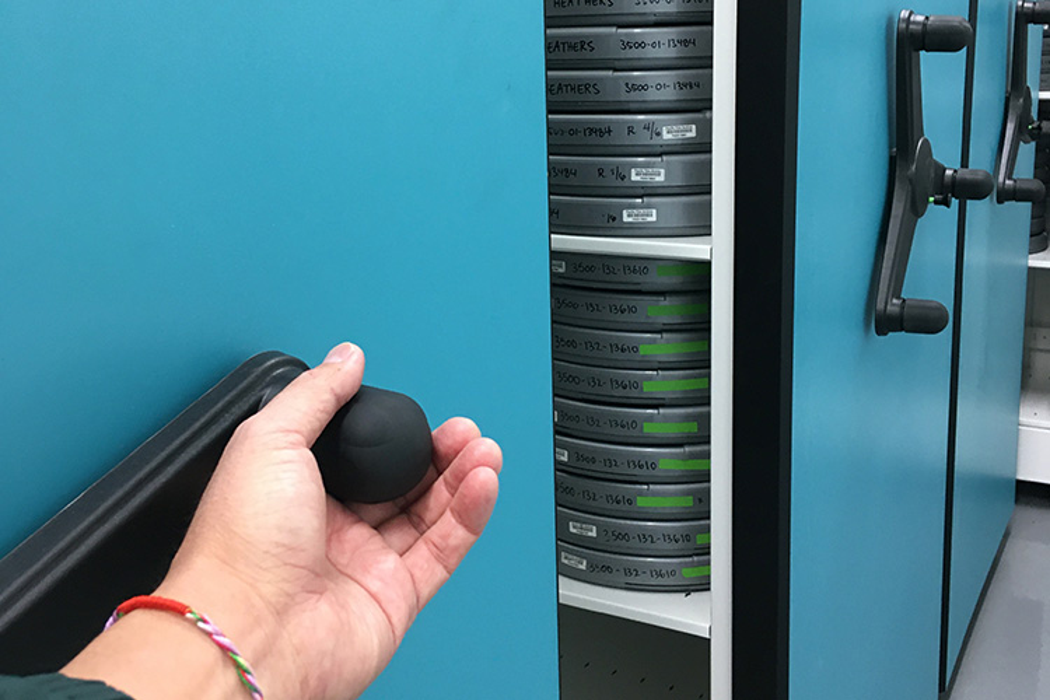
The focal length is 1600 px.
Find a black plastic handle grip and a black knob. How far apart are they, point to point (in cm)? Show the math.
Black plastic handle grip: pixel (919, 175), depth ≈ 186.2 cm
Black knob: pixel (373, 447), depth ≈ 84.9 cm
Offset across the image ≈ 59.7 cm
Depth offset = 186.2 - 84.9 = 101.3 cm
Straight-line distance = √(offset across the image² + depth offset²) = √(59.7² + 101.3²) = 117.6 cm
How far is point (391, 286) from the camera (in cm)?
100.7
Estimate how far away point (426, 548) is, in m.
0.943
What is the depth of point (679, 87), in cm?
166.6
